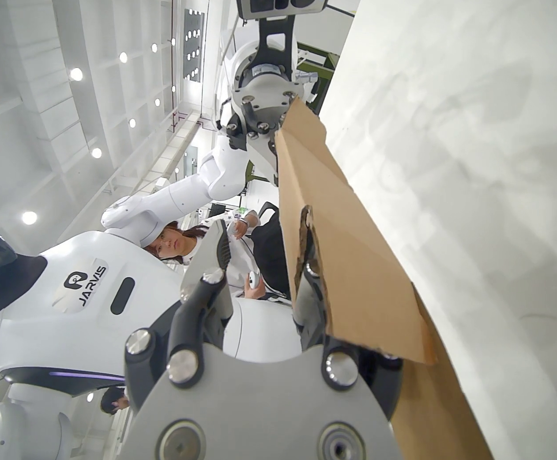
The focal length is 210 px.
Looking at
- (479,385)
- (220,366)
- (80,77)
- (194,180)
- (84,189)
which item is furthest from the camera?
(84,189)

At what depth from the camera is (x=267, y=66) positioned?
20.5 centimetres

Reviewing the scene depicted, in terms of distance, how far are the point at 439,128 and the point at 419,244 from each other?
0.137m

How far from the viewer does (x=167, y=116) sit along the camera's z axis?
5.747 meters

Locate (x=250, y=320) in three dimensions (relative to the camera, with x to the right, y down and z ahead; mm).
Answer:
(-68, 215, 516)

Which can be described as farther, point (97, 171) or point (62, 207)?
point (97, 171)

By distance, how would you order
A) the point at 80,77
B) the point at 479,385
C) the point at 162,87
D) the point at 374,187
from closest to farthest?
the point at 479,385
the point at 374,187
the point at 80,77
the point at 162,87

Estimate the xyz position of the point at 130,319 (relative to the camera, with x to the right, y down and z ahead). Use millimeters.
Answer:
(-259, 156, 360)

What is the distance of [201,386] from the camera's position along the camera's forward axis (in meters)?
0.054

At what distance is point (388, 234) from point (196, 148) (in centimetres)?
651.8

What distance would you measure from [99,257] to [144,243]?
0.194 metres

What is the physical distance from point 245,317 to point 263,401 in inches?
19.60

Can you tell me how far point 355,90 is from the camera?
418 millimetres

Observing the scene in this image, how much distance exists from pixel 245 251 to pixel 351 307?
3.245 feet

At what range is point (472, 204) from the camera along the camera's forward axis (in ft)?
0.633

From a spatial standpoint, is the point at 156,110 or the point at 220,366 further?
the point at 156,110

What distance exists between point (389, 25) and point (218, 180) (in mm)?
432

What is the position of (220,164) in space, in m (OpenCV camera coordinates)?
(-0.125, -0.145, 0.447)

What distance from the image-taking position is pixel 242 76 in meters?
0.222

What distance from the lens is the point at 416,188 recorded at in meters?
0.260

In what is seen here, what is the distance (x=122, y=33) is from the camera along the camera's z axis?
3.713 meters

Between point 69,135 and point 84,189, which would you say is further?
point 84,189

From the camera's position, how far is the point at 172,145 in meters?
5.780
